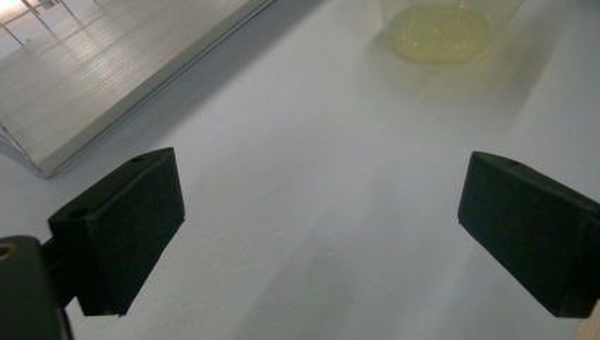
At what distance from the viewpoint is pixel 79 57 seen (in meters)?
0.247

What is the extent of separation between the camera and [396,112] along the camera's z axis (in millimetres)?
189

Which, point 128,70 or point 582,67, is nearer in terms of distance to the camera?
point 582,67

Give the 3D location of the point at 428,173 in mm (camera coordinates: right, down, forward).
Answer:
(68, 2, 164)

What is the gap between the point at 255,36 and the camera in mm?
250

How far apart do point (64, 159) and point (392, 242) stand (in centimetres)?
20.9

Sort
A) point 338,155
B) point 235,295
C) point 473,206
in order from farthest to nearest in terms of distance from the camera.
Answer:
point 338,155
point 235,295
point 473,206

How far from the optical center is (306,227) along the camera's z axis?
0.518 ft

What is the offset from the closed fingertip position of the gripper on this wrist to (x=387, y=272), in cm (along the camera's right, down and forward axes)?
(3.0, 4.5, 2.9)

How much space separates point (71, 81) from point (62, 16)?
117 mm

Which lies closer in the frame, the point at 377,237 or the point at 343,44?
the point at 377,237

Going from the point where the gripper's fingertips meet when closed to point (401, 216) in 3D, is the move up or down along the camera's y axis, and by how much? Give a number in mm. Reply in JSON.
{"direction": "down", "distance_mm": 21}

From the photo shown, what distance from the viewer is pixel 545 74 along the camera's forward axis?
0.618ft

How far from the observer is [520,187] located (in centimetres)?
7.2

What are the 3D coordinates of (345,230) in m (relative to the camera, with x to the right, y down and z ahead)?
(0.023, 0.030, 0.154)

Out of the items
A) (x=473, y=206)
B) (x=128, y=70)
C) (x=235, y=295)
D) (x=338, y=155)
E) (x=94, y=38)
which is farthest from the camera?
(x=94, y=38)

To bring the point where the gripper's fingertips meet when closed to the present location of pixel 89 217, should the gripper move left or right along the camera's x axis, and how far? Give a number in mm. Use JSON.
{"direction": "left", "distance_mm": 53}

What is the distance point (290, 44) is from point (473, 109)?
13.8 centimetres

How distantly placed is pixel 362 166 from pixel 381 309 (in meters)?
0.074

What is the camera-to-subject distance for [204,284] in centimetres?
15.0

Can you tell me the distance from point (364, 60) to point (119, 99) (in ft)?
0.568

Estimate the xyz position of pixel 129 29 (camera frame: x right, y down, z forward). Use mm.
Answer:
(-145, -120, 259)

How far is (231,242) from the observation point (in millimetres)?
159

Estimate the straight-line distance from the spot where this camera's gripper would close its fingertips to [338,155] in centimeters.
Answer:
6.9

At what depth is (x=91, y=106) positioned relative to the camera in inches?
8.37

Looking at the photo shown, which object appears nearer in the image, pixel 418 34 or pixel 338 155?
pixel 338 155

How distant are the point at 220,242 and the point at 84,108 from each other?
146mm
